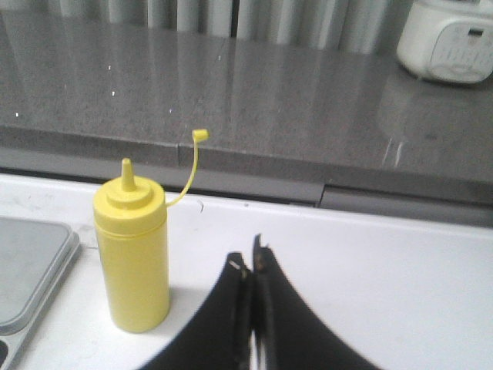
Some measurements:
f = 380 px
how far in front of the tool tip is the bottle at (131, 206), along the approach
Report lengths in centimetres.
18.8
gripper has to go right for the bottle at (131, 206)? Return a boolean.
false
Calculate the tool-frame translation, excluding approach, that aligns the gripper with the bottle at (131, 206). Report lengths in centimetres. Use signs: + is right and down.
-9.8, 6.3
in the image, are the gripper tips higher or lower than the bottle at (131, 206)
lower
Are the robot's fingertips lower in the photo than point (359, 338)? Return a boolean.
false
